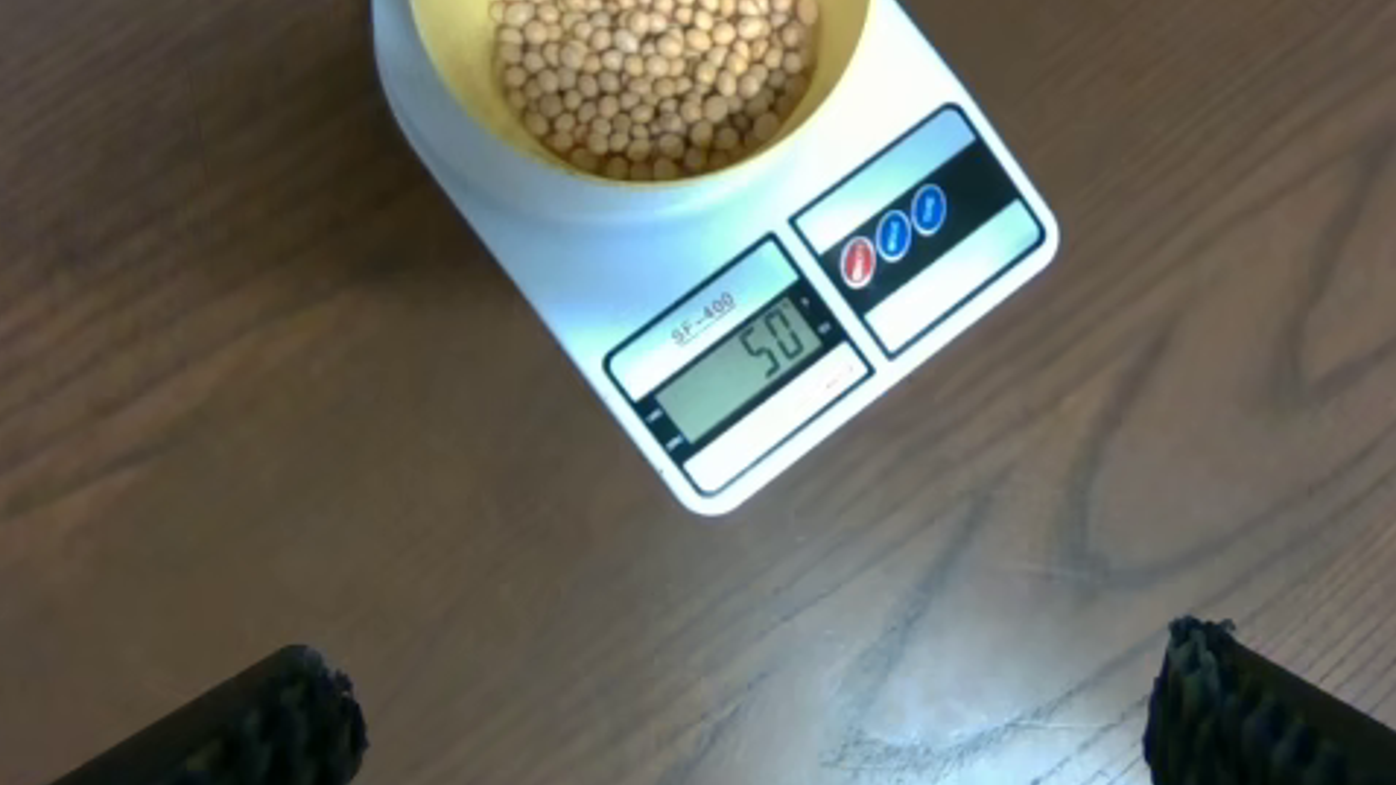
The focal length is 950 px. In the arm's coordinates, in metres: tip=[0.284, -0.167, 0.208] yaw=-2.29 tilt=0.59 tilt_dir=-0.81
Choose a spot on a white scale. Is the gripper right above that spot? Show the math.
White scale: at (743, 307)
Spot straight below the gripper: (712, 553)
Error right in the picture ~ 0.009 m
Error up in the picture ~ 0.077 m
Picture right, in the arm's axes = (cos(yaw), sin(yaw)) = (cos(-2.29), sin(-2.29)) = (-0.659, -0.752)
Picture up, in the arm's axes = (-sin(yaw), cos(yaw)) = (0.752, -0.659)
Move = error right * picture right + error up * picture up = 0.009 * (-0.659, -0.752) + 0.077 * (0.752, -0.659) = (0.052, -0.058) m
Target = tip + move = (0.284, -0.167) + (0.052, -0.058) = (0.336, -0.225) m
Distance to move = sqrt(0.052**2 + (-0.058)**2) = 0.078 m
Lined up (within 0.02 m)? 0.078 >= 0.02, so no
